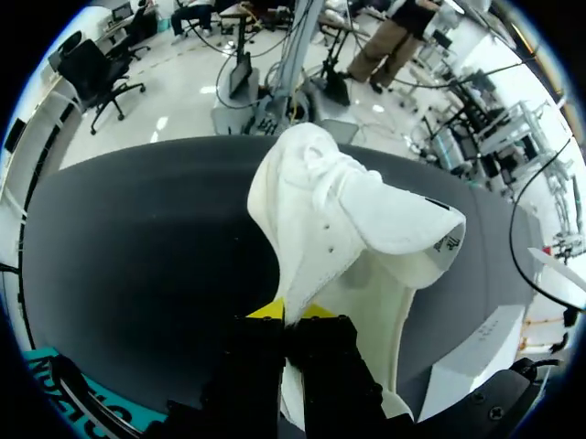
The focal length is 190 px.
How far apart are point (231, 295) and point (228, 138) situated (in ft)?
0.66

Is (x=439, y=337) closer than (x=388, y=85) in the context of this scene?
Yes

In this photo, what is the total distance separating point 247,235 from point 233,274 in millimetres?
46

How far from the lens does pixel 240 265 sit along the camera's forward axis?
0.20 meters

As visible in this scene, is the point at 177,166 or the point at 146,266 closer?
the point at 146,266

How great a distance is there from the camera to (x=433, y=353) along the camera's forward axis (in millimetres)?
210

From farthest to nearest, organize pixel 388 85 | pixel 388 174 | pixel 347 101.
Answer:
1. pixel 388 85
2. pixel 347 101
3. pixel 388 174

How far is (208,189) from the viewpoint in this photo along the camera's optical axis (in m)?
0.21

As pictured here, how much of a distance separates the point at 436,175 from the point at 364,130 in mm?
1239

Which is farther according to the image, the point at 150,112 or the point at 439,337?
the point at 150,112

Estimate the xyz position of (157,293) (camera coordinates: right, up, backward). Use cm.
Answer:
(-15.3, -7.7, -16.9)

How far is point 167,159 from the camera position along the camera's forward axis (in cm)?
21.1

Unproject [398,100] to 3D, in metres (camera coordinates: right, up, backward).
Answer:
(1.223, 1.450, -1.662)

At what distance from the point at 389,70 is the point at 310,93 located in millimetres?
1262

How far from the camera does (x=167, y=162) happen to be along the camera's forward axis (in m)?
0.21

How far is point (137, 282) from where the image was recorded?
0.543 ft

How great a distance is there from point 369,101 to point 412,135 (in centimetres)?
53.4

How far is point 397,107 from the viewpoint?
1.60 m

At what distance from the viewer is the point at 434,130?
1653mm

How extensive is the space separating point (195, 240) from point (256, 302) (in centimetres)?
9.5

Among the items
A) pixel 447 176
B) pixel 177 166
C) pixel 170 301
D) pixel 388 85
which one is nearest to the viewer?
pixel 170 301

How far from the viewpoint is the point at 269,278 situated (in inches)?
7.82

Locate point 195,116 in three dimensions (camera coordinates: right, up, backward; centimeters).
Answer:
(-71.1, 78.3, -111.2)
